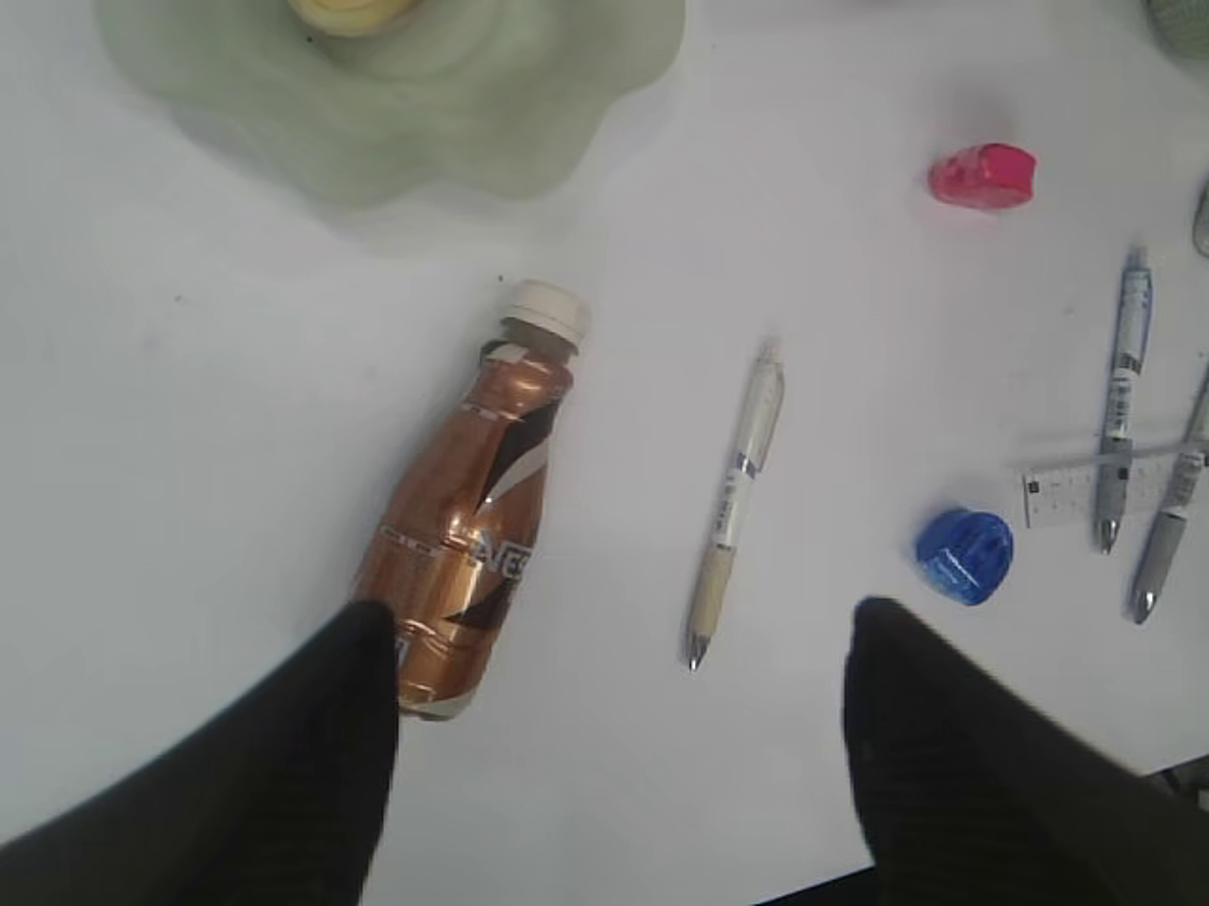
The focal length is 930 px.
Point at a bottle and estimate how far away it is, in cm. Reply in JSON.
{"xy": [450, 548], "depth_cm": 32.6}
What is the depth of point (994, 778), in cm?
7.9
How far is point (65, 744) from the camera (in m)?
0.35
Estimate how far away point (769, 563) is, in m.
0.41
